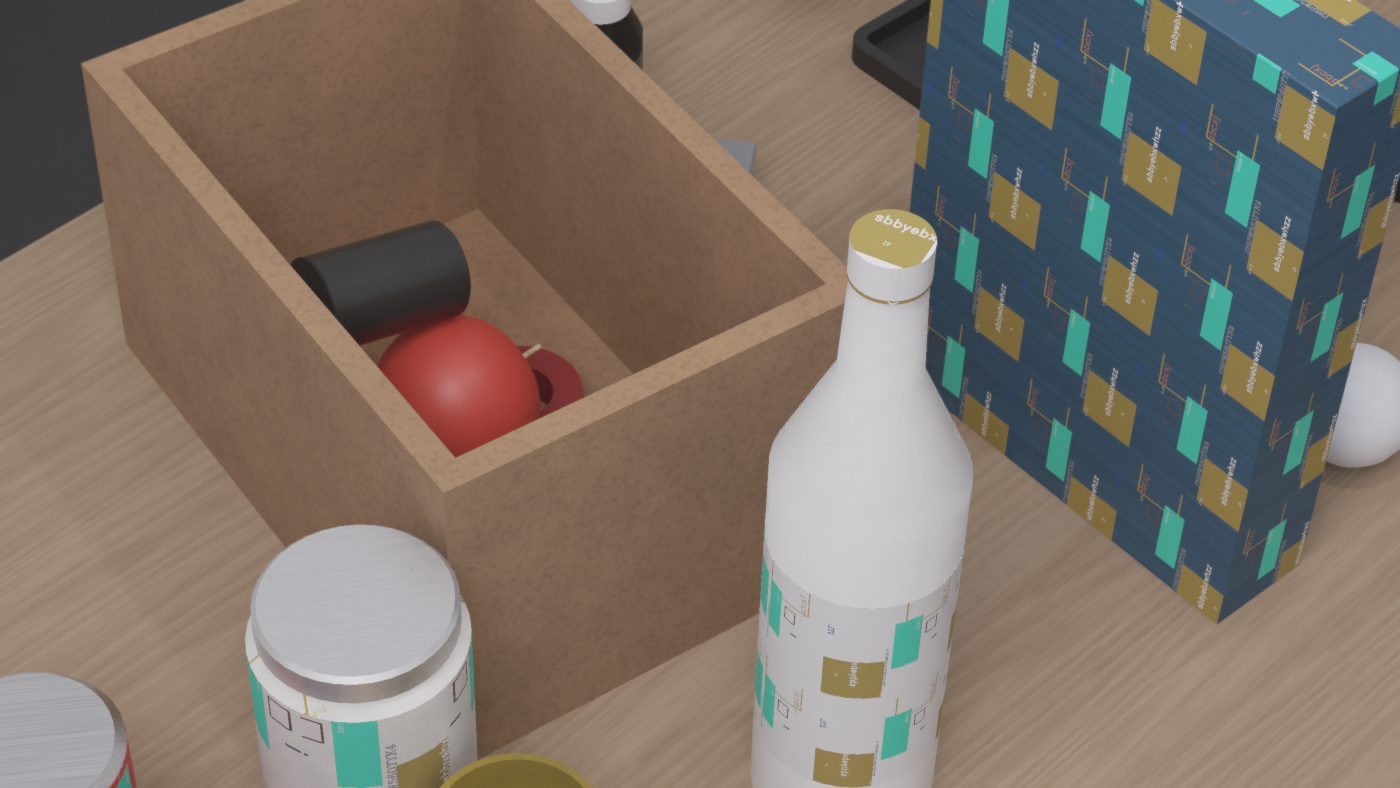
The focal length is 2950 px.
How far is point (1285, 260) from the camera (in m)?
1.141
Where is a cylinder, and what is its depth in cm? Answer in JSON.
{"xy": [390, 280], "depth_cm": 124.1}
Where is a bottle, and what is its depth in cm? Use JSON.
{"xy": [863, 541], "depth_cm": 106.9}
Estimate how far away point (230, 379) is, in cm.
127.5
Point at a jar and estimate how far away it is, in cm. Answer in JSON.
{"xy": [361, 663], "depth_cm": 108.1}
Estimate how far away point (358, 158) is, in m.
1.390
